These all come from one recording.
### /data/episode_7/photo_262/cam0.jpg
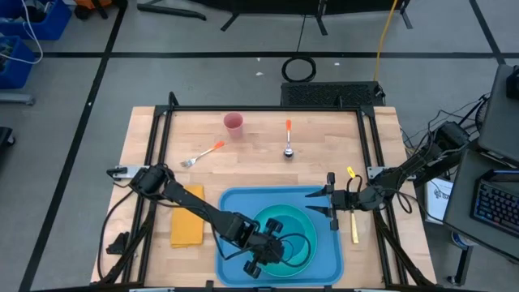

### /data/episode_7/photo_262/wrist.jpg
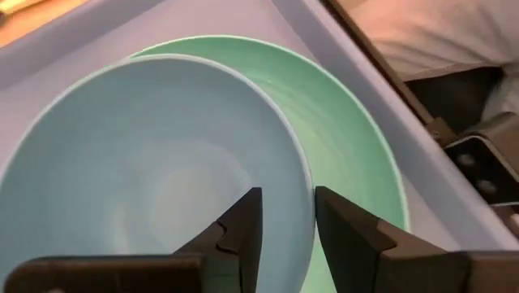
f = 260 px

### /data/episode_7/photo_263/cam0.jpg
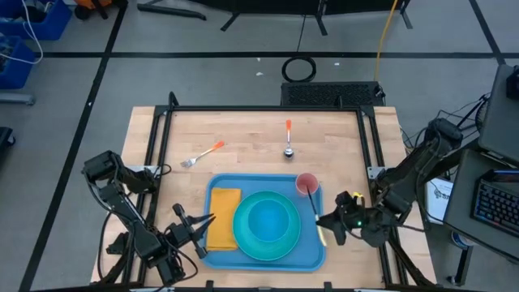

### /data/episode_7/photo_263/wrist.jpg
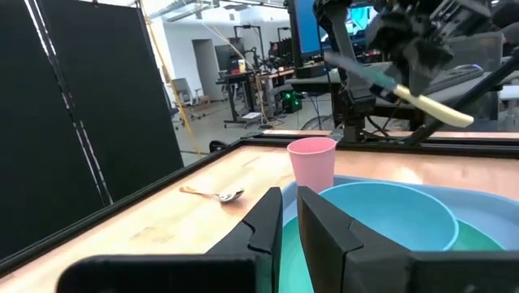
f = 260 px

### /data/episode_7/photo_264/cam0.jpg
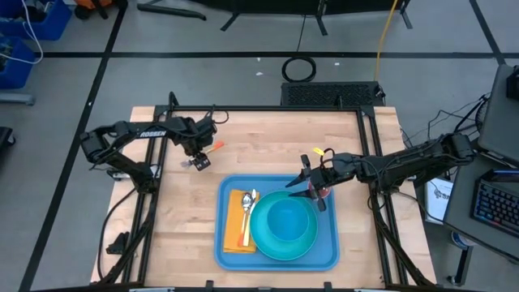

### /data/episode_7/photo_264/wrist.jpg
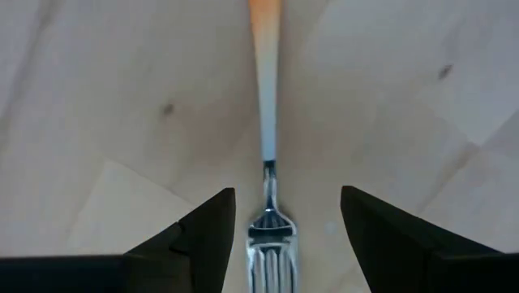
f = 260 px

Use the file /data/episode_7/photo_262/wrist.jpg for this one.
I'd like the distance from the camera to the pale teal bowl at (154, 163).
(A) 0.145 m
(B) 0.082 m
(A)
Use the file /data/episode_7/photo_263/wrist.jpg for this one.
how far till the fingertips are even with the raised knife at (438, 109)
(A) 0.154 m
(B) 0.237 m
(B)
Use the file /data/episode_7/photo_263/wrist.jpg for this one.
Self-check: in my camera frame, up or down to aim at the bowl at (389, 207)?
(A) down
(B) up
(A)
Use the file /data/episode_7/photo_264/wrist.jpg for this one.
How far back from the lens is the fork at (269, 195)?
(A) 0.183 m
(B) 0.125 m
(B)
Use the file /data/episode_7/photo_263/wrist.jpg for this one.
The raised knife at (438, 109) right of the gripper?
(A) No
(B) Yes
(B)
